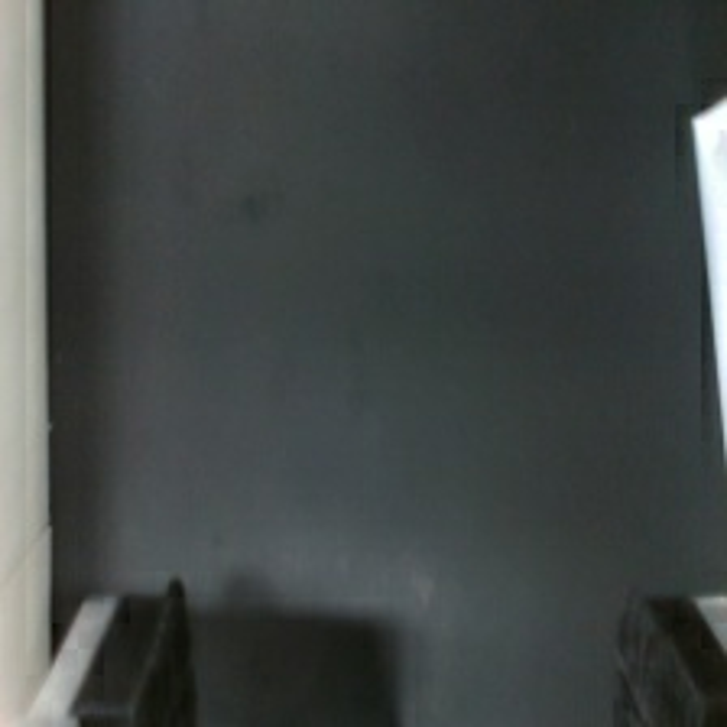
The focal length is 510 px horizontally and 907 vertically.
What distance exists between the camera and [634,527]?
0.162m

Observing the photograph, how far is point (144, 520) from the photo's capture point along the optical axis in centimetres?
15.8

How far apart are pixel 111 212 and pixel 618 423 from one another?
15.1 centimetres

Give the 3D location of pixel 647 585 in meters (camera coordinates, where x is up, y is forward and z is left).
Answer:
(-0.041, 0.166, -0.090)

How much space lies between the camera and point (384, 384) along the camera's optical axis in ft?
0.500

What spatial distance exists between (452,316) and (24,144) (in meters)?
0.119

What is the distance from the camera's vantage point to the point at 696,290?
150 mm

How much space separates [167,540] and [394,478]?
2.80 inches

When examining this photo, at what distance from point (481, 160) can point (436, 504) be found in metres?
0.060

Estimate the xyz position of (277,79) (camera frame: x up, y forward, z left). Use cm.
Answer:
(4.2, 13.8, 2.4)

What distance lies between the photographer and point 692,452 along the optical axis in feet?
0.520

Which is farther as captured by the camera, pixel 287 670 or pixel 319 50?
pixel 287 670

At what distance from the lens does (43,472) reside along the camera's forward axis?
0.496ft

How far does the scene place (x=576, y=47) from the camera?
138mm

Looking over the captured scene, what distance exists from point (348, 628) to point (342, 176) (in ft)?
0.266

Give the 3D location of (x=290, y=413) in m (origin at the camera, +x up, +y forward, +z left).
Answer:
(-0.009, 0.153, 0.023)

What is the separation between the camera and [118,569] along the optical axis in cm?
16.1

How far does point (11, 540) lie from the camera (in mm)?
139
